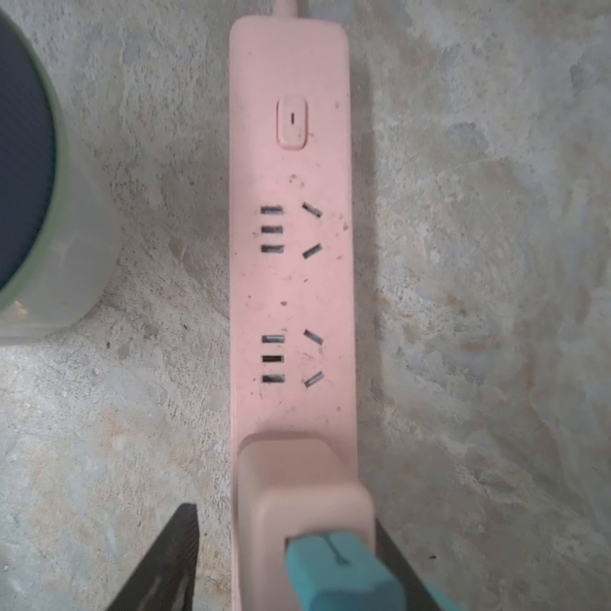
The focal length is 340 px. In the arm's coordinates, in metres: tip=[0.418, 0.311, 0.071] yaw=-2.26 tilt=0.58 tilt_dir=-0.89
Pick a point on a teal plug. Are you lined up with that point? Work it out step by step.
Teal plug: at (340, 577)
Spot straight below the gripper: (271, 520)
Offset right in the picture ≈ 0.008 m
Offset up in the picture ≈ 0.005 m, after correcting for the viewing angle (in raw pixels, the point is below the landing spot)
Picture right, in the arm's axes = (cos(yaw), sin(yaw)) = (cos(-2.26), sin(-2.26)) = (-0.636, -0.772)
Picture up, in the arm's axes = (-sin(yaw), cos(yaw)) = (0.772, -0.636)
Move = offset right · picture right + offset up · picture up = 0.008 · (-0.636, -0.772) + 0.005 · (0.772, -0.636) = (-0.001, -0.009) m
Goal = tip + move = (0.418, 0.311) + (-0.001, -0.009) = (0.417, 0.302) m
Distance to move = √((-0.001)² + (-0.009)²) = 0.009 m
Lined up (within 0.02 m)? 0.009 < 0.02, so yes
